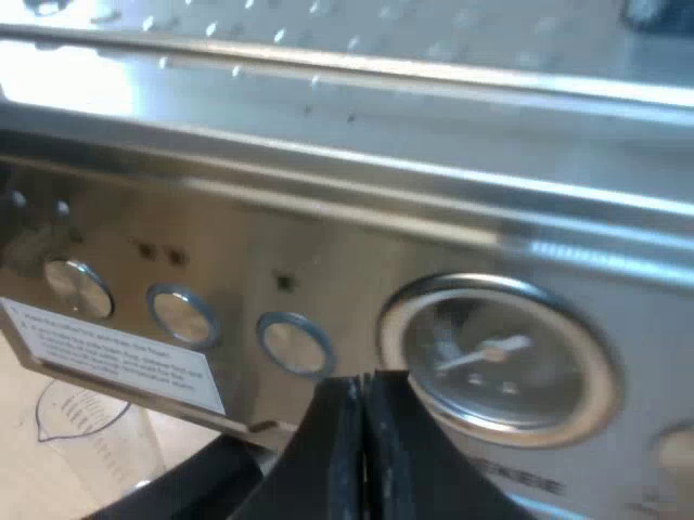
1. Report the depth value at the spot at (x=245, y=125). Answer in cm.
12.4
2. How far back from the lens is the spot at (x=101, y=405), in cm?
37.7
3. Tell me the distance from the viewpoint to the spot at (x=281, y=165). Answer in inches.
4.7
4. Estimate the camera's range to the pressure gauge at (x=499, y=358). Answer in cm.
13.2
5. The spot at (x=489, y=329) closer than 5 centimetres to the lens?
No.
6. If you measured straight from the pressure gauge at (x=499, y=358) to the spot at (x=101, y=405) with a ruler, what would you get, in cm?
30.6
